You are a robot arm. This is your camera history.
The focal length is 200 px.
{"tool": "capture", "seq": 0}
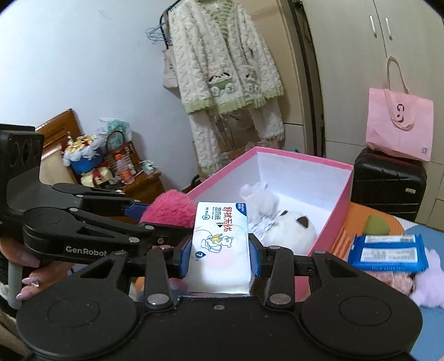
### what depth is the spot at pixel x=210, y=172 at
Roughly 109.0 cm

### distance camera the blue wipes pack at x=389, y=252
Roughly 20.9 cm

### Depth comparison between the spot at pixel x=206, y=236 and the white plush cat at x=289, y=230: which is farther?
The white plush cat at x=289, y=230

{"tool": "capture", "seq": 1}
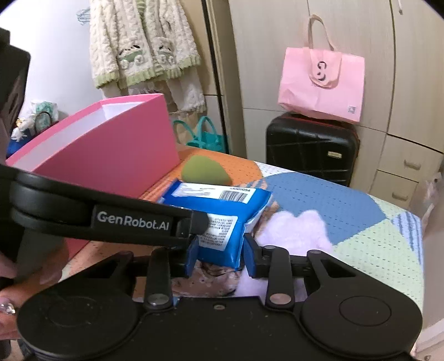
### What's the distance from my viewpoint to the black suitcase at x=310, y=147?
Roughly 66.4 cm

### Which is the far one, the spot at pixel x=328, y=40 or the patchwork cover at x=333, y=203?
The spot at pixel x=328, y=40

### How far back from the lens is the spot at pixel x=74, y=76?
Roughly 100.9 cm

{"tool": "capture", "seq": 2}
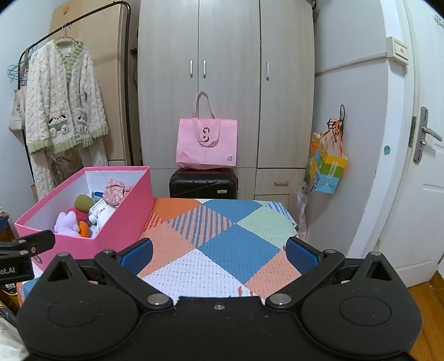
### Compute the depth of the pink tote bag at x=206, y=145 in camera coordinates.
Roughly 106.3 cm

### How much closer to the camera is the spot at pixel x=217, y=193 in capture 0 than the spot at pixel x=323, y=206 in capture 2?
68.1 cm

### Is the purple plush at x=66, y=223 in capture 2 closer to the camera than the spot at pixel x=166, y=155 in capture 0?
Yep

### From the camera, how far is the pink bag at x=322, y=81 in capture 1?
Roughly 59.1 cm

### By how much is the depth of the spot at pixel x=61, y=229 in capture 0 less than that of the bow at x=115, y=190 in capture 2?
30.1 cm

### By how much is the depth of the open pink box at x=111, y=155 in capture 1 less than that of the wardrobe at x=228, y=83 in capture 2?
82.7 cm

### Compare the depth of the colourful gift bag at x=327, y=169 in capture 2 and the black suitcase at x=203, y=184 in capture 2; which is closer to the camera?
The colourful gift bag

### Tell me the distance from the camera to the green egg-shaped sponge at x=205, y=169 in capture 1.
Roughly 23.7 cm

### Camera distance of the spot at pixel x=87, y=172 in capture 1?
Roughly 18.7 cm

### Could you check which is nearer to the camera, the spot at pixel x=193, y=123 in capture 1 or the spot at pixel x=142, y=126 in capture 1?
The spot at pixel x=142, y=126 in capture 1

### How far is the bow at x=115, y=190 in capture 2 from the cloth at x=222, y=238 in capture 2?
Roughly 24.6 cm

